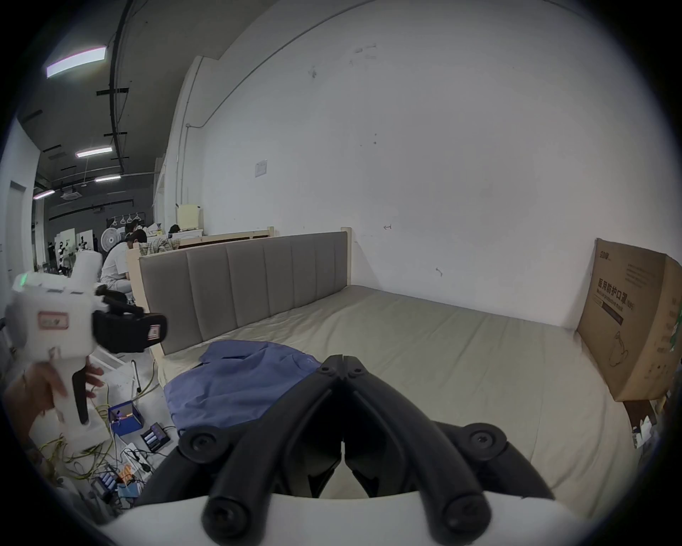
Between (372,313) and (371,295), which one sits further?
(371,295)

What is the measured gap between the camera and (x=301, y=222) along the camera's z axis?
5.236ft

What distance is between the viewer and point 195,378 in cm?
43.1

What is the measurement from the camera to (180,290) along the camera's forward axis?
1.822ft

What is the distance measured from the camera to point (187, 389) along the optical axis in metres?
0.39

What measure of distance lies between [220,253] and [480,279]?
3.977ft

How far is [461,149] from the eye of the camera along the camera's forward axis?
80.8 centimetres

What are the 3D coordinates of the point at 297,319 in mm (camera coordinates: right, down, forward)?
(-190, 199, 863)

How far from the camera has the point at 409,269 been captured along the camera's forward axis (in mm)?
1148

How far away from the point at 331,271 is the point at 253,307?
52.8 cm

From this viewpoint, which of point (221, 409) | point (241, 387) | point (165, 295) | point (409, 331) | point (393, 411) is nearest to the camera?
point (393, 411)

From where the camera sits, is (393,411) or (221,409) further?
(221,409)

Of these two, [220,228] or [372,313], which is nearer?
[372,313]

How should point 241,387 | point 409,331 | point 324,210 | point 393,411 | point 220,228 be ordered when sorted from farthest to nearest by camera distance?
point 220,228
point 324,210
point 409,331
point 241,387
point 393,411

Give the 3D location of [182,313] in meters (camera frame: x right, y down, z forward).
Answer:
(-0.559, 0.140, 0.563)

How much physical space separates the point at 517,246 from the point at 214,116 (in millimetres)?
4436

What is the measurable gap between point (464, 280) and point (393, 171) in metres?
0.74

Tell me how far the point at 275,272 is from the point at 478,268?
101.1cm

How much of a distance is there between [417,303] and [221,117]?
147.41 inches

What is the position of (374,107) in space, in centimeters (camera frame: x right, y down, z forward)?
(21.8, -108.3, 101.6)

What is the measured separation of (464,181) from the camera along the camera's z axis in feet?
2.79

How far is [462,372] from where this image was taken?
19.39 inches

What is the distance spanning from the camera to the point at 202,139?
282.1 cm
